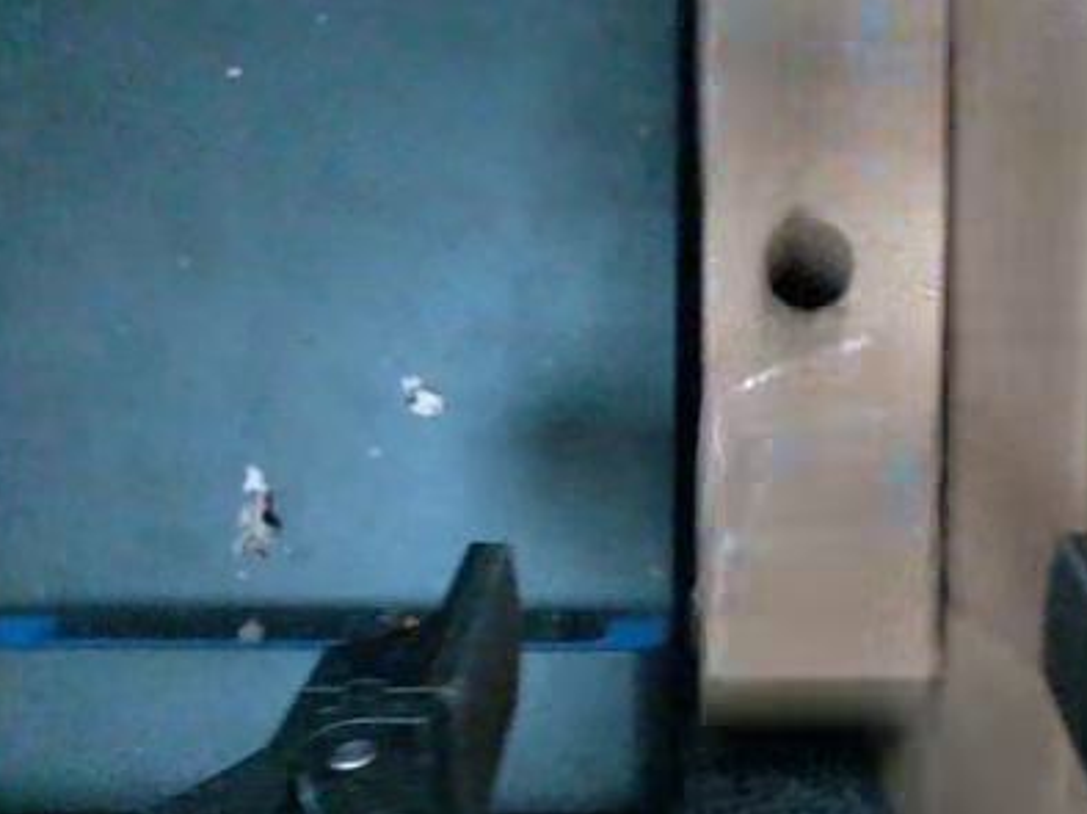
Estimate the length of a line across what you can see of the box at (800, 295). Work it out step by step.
Real size ≈ 4.7 cm
Endpoints: (702, 295), (944, 295)
Apparent size = 944 - 702 = 242 px
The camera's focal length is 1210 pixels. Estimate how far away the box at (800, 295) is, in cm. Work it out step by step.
Distance = focal length · real size / apparent size = 1210 · 4.7 / 242 = 23.5 cm
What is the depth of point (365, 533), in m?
0.286
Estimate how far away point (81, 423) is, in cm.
28.0
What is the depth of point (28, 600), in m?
0.286
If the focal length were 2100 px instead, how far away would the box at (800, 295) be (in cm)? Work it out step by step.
Distance = focal length · real size / apparent size = 2100 · 4.7 / 242 = 40.8 cm
